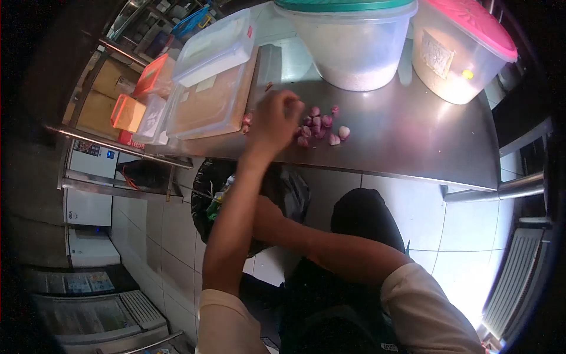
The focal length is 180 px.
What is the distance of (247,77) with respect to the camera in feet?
1.49

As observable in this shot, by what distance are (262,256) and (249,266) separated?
0.281 feet

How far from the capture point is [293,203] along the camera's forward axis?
0.47 metres

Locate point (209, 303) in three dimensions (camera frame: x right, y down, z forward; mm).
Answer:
(-117, 203, 223)

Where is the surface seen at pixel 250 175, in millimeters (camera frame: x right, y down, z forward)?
(-48, -5, 271)

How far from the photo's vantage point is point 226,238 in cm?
26.9

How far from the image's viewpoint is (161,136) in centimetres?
56.3

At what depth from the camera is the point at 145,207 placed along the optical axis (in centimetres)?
117.2

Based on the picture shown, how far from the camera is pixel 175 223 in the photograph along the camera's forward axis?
1.04m

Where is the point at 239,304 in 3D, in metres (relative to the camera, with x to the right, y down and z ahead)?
(-0.071, 0.211, 0.241)

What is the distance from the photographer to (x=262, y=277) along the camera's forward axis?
76.2 cm

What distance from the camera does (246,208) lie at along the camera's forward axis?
0.28m

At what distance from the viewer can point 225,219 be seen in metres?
0.27
